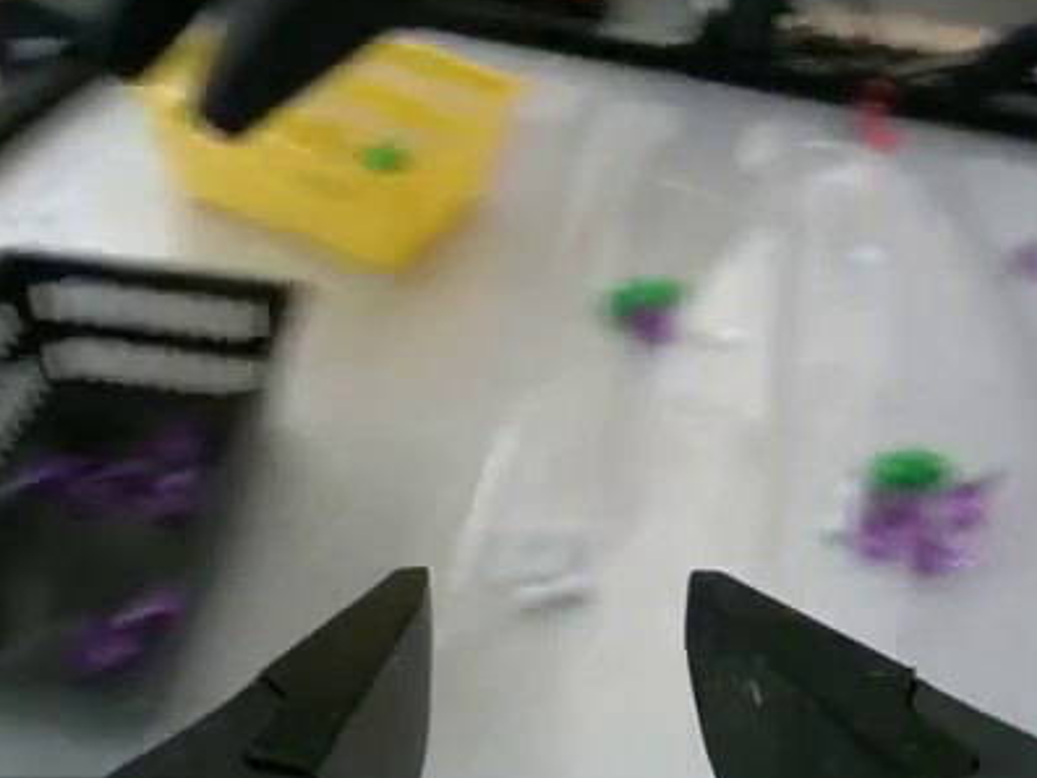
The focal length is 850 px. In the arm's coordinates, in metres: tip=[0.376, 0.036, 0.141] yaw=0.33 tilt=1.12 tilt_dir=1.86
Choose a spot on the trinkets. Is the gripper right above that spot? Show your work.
Trinkets: at (907, 505)
Where the gripper would land: below the image
Gap right in the image ≈ 0.154 m
Gap up in the image ≈ 0.142 m
Image right, in the arm's axes = (cos(yaw), sin(yaw)) = (cos(0.33), sin(0.33)) = (0.946, 0.324)
Image up, in the arm's axes = (-sin(yaw), cos(yaw)) = (-0.324, 0.946)
Move = gap right * image right + gap up * image up = 0.154 * (0.946, 0.324) + 0.142 * (-0.324, 0.946) = (0.100, 0.184) m
New position = tip + move = (0.376, 0.036) + (0.100, 0.184) = (0.476, 0.220) m
Distance to move = sqrt(0.100^2 + 0.184^2) = 0.209 m
Lined up (within 0.02 m)? 0.209 >= 0.02, so no
